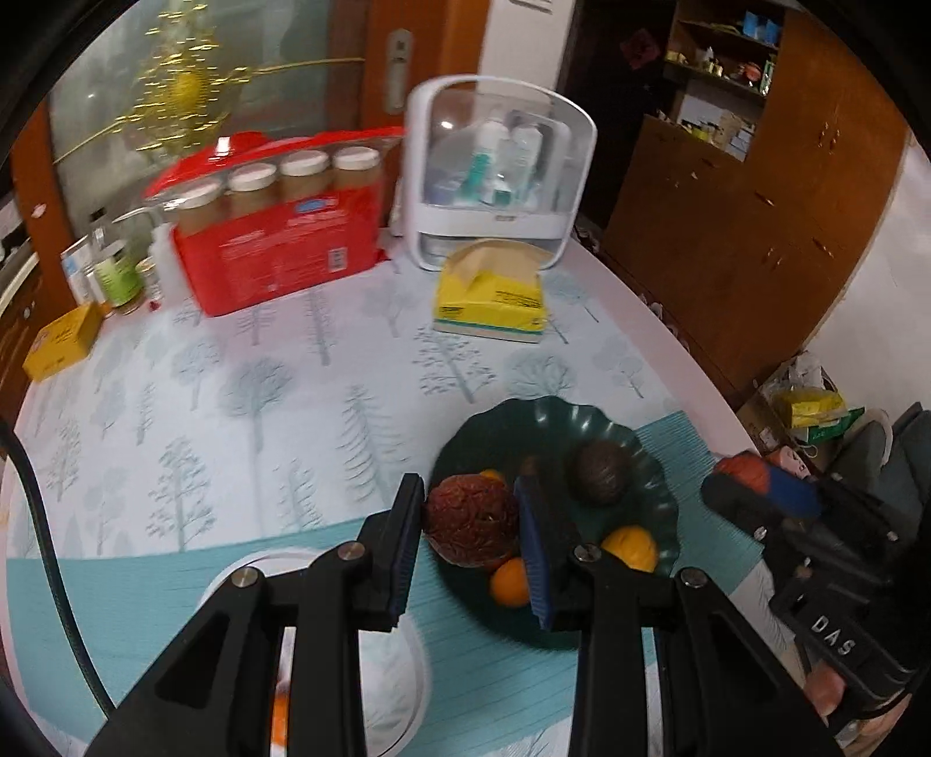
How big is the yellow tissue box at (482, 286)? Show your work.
Actual size ≈ 12.8 cm
Opposite edges: (439, 281), (542, 294)
Apparent size = sqrt((542 - 439)^2 + (294 - 281)^2) = 104 px
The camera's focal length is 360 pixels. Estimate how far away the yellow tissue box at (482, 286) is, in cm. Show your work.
Distance from the camera = focal length * actual size / apparent size = 360 * 12.8 / 104 = 44.3 cm
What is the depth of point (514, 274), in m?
0.416
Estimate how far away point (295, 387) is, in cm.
35.8
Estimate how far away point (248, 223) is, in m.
0.330
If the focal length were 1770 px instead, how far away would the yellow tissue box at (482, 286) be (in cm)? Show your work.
Distance from the camera = focal length * actual size / apparent size = 1770 * 12.8 / 104 = 217.8 cm
